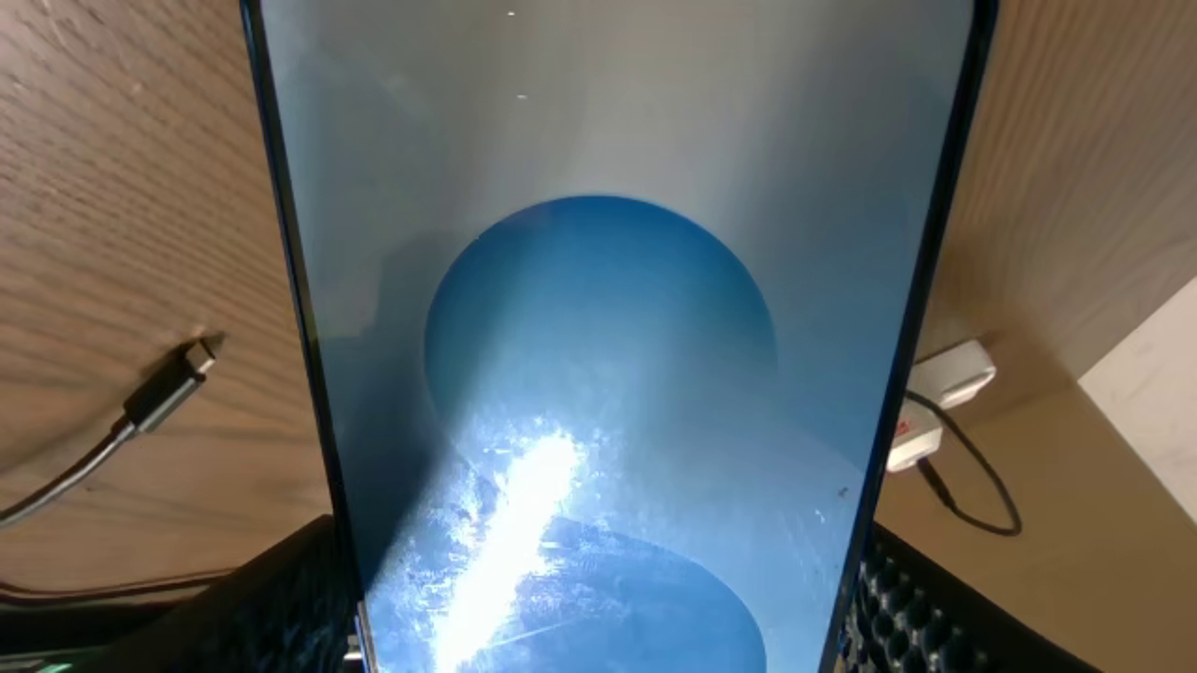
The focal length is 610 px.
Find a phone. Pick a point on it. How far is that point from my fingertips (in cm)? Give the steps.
Where the fingertips would meet: pixel (597, 552), depth ≈ 9.5 cm
Phone: pixel (612, 189), depth ≈ 6.8 cm
Ahead = object depth - fingertip depth = 6.8 - 9.5 = -2.7 cm
Right of the fingertips ≈ 0.2 cm
Down from the fingertips ≈ -5.0 cm
Straight-line distance = sqrt(ahead^2 + right^2 + down^2) = sqrt((-2.7)^2 + 0.2^2 + (-5.0)^2) = 5.7 cm
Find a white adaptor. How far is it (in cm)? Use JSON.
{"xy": [949, 376], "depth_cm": 43.6}
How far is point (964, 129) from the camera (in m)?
0.065
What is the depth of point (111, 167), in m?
0.121
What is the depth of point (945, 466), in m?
0.792
